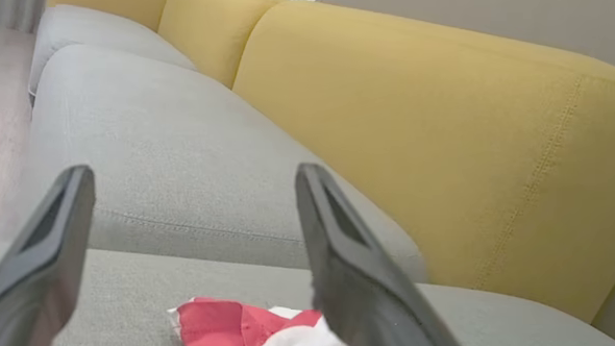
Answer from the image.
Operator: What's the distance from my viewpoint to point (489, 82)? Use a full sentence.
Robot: The picture puts point (489, 82) at a depth of 877mm.
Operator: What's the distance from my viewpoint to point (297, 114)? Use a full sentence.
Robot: The picture puts point (297, 114) at a depth of 1308mm.
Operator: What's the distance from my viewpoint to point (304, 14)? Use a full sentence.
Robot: The picture puts point (304, 14) at a depth of 1438mm.
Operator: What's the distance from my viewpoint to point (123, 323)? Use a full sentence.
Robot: The picture puts point (123, 323) at a depth of 320mm.
